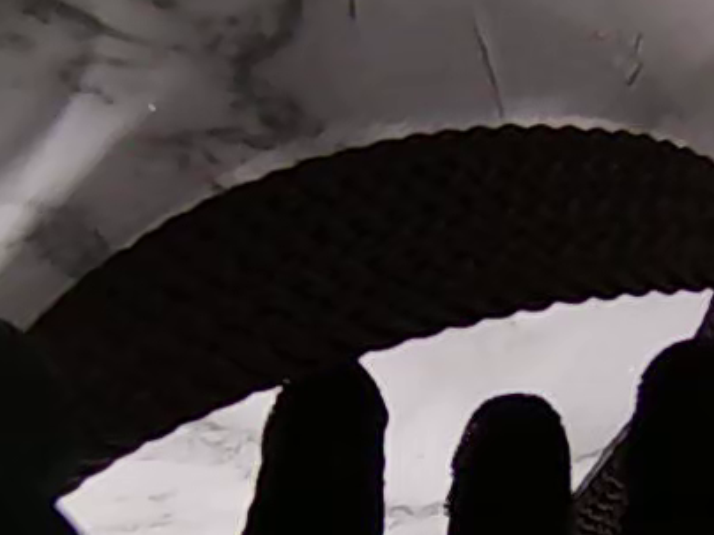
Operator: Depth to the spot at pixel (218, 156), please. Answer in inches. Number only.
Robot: 5.3
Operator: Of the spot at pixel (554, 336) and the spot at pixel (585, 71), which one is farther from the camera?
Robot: spot at pixel (554, 336)
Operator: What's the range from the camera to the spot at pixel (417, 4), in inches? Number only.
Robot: 4.9
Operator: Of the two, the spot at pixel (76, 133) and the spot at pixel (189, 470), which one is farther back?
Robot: spot at pixel (189, 470)
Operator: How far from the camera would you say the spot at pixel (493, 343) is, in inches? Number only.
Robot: 7.1
